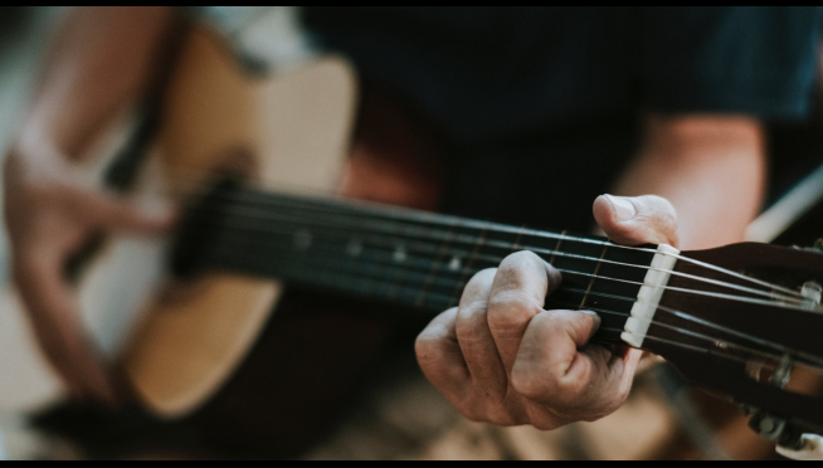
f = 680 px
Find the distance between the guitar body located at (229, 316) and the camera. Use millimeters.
411 mm
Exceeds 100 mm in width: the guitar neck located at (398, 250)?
no
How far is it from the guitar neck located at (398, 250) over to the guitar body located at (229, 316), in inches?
5.5 in
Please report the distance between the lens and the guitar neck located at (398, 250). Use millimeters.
327 mm
